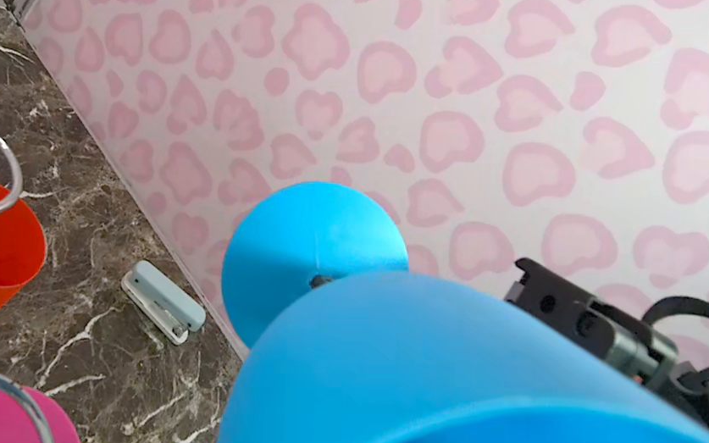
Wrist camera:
(1) Report the depth value at the surface at column 656, row 67. Tell me briefly.
Solution: Around 662 mm.
(2) How much distance lies between the surface at column 656, row 67 and the surface at column 338, row 31, point to point? Answer in a sentence.
Solution: My estimate is 330 mm.
(3) What's the camera's distance to the surface at column 250, row 189? Tell me briefly.
Solution: Roughly 799 mm from the viewpoint.
(4) Any idea how far the surface at column 250, row 189 is from the surface at column 80, row 328? Answer in a sentence.
Solution: It comes to 310 mm.
(5) Which sits closer to the camera, the surface at column 80, row 328 or the surface at column 530, row 88, in this frame? Tell me briefly.
Solution: Should be the surface at column 80, row 328.
(6) Give me the depth of the surface at column 163, row 69. Tell me briefly.
Solution: Around 783 mm.
(7) The surface at column 472, row 260: more than 1800 mm from the lens or not? True or false?
Solution: false
